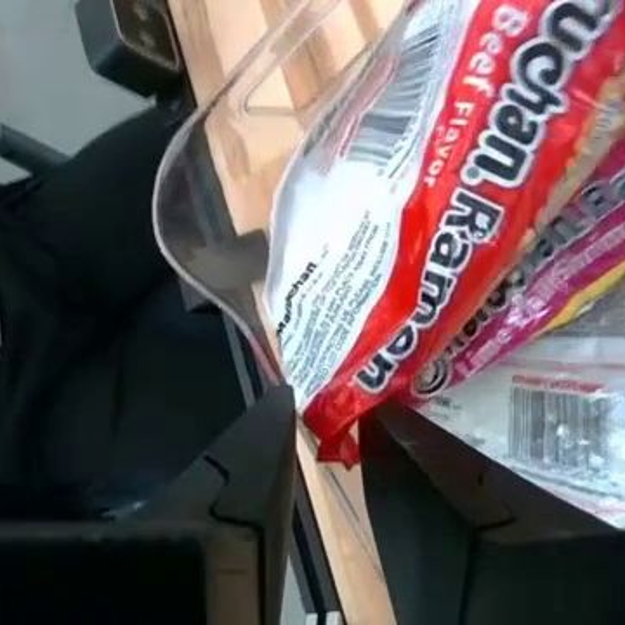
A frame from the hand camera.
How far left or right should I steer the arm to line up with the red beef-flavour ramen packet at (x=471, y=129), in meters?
0.023 metres right
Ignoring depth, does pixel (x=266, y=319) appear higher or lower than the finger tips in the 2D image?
higher
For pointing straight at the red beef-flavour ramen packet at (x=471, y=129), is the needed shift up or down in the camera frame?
up
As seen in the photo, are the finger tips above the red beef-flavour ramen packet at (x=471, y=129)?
no
